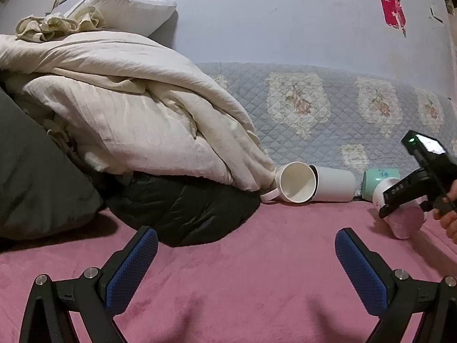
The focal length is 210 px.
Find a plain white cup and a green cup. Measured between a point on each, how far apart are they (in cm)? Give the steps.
Plain white cup: pixel (294, 178), depth ≈ 41.9 cm
Green cup: pixel (374, 177), depth ≈ 42.8 cm
Offset across the image ≈ 20.5 cm
Depth offset = 42.8 - 41.9 = 0.9 cm
Distance = sqrt(offset across the image^2 + depth offset^2) = sqrt(20.5^2 + 0.9^2) = 20.5 cm
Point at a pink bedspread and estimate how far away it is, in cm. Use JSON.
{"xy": [263, 303], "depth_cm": 17.0}
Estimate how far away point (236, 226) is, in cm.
32.1
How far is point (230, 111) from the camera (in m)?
0.360
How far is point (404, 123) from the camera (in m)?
0.560
